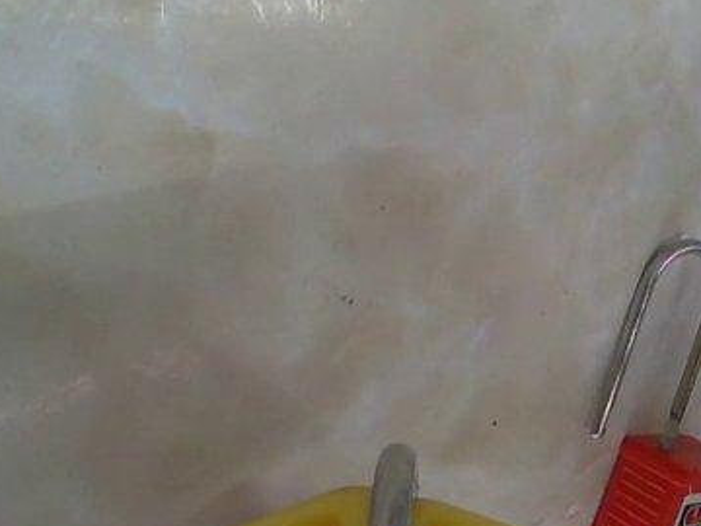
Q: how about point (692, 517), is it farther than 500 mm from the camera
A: No.
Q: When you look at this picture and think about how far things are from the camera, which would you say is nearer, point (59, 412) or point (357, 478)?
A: Point (59, 412).
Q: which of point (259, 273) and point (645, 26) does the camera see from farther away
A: Point (645, 26).
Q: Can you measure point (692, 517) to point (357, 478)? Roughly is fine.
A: 114 mm.
